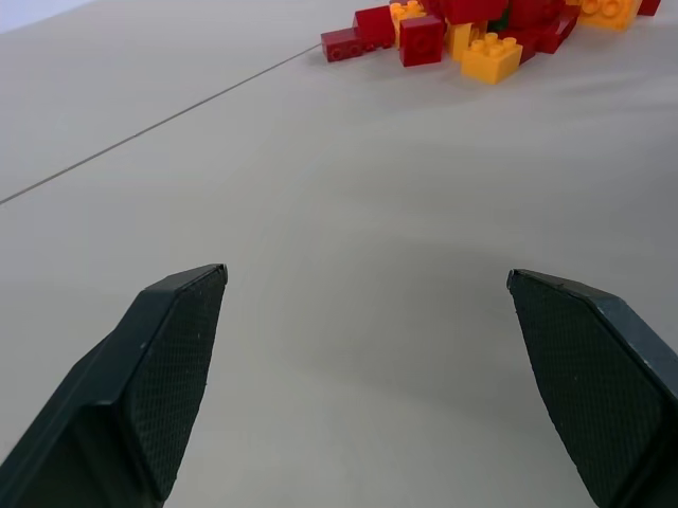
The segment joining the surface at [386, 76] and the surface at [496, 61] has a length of 7.8cm.
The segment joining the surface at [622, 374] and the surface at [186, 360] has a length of 7.2cm.
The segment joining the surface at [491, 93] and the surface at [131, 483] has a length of 29.5cm.
